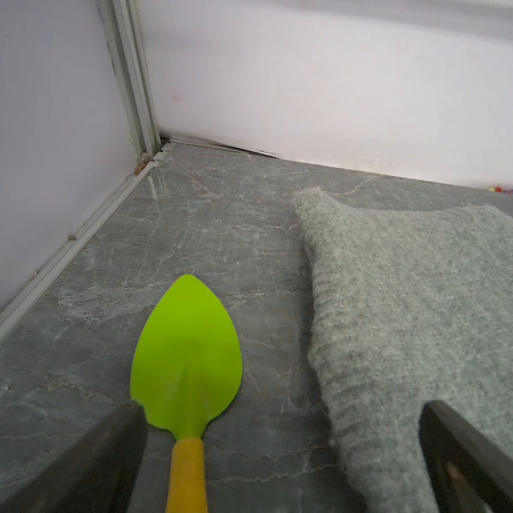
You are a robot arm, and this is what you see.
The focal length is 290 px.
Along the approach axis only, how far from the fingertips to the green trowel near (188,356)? Something like 8.8 cm.
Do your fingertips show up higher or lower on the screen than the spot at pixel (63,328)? In the photo, the fingertips appear lower than the spot at pixel (63,328).
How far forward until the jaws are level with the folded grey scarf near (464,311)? That'd be 9.6 cm.
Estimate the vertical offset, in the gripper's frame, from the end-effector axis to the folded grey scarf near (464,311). It's 3.4 cm down.
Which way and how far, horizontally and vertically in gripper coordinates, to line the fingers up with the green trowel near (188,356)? Move the gripper 6.1 cm left and 6.4 cm down.
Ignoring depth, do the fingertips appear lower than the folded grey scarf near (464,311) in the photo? Yes.
